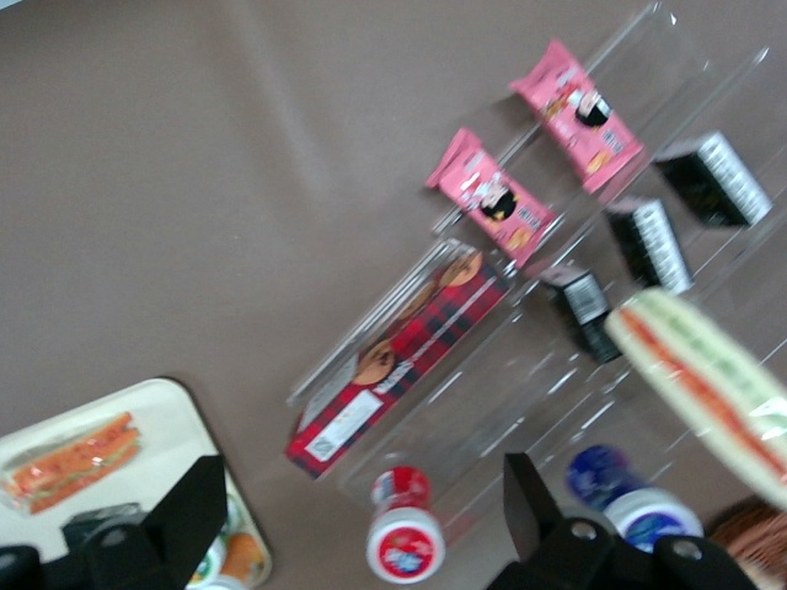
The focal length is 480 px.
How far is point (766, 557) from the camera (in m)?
0.51
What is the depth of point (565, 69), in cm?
39.8
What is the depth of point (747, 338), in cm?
50.8
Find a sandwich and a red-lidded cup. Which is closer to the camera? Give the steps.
Sandwich: at (705, 382), depth: about 29.5 cm
Red-lidded cup: at (407, 540), depth: about 35.2 cm
Comparison: 29.5 < 35.2
Answer: sandwich
